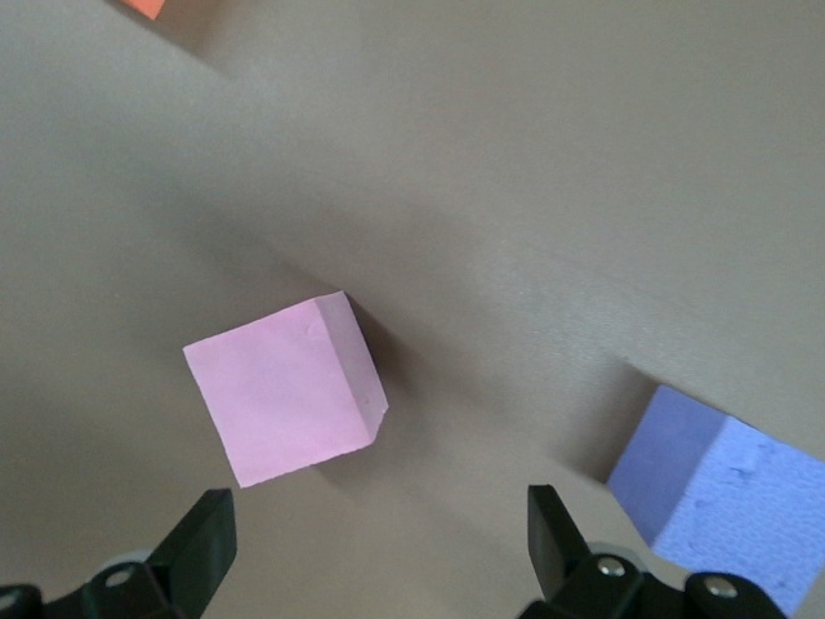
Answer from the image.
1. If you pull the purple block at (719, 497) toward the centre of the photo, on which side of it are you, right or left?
left
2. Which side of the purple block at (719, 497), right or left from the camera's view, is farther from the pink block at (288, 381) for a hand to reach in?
right
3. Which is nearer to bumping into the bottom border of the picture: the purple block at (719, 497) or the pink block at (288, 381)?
the purple block
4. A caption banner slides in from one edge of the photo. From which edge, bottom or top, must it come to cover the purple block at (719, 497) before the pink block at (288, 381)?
bottom
